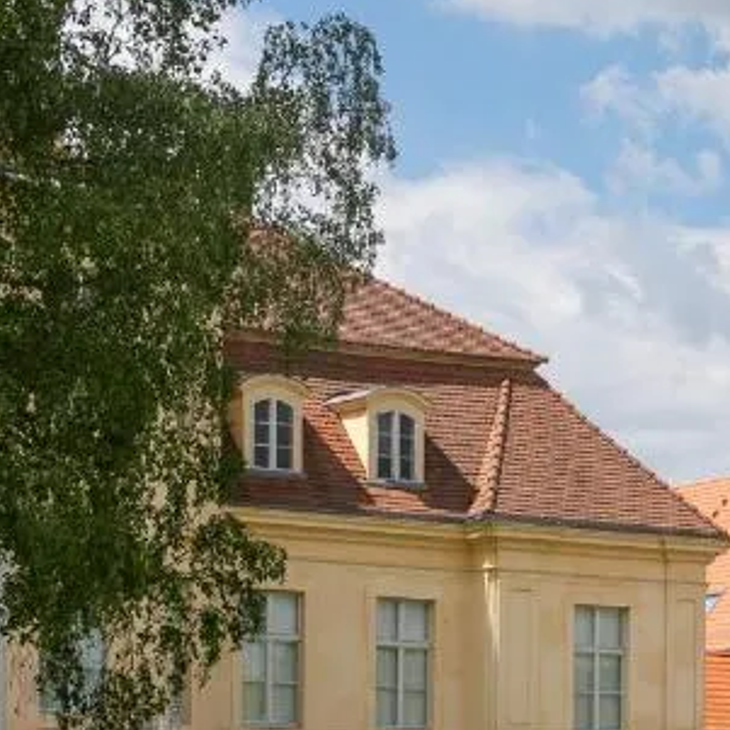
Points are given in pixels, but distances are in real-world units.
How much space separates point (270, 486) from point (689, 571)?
660 centimetres

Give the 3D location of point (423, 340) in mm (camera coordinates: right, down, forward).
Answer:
(848, -353, 37676)

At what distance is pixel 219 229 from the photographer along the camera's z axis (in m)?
18.3

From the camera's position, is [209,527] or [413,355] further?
[413,355]

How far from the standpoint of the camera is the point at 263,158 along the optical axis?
19.0 metres

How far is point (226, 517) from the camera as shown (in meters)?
20.6

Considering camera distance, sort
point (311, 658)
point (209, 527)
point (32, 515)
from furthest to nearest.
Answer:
1. point (311, 658)
2. point (209, 527)
3. point (32, 515)

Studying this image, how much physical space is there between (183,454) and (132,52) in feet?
10.1

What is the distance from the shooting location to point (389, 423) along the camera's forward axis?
36.2 m

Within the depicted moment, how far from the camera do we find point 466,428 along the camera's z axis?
3721 centimetres

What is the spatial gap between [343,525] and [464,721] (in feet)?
11.4

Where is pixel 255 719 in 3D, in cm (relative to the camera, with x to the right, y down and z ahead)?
(-145, 471, 3440)

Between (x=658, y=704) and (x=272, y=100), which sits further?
(x=658, y=704)

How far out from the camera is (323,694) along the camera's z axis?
114 ft

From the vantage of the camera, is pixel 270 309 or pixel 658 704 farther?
pixel 658 704

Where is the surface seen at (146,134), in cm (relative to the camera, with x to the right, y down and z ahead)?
(-155, -164, 1853)

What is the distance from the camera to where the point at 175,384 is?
18669mm

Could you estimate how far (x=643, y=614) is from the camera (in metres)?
36.8

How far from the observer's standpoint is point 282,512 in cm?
3425

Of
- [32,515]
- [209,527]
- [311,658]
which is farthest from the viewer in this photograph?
[311,658]

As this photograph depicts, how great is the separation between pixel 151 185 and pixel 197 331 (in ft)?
3.58

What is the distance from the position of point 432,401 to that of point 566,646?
4013mm

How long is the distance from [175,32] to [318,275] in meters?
2.34
